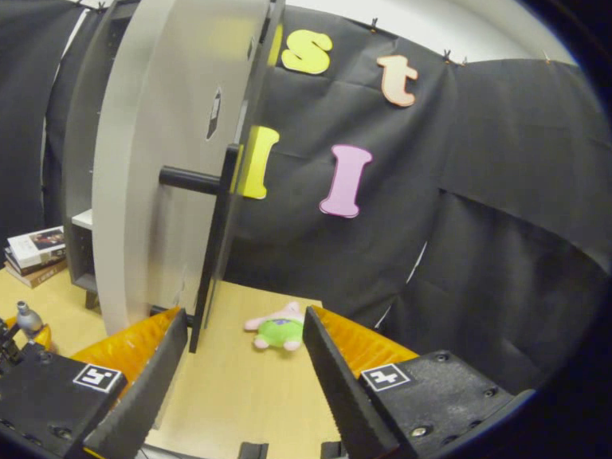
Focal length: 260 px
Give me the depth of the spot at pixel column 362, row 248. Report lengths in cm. 98.8 centimetres
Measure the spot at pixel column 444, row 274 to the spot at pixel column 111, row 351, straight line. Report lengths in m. 1.035 metres
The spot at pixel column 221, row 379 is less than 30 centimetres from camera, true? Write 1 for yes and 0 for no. 0
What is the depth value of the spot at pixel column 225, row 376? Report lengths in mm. 482 millimetres
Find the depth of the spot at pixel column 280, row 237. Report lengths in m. 0.946 metres
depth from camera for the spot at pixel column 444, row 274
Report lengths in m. 0.883 metres
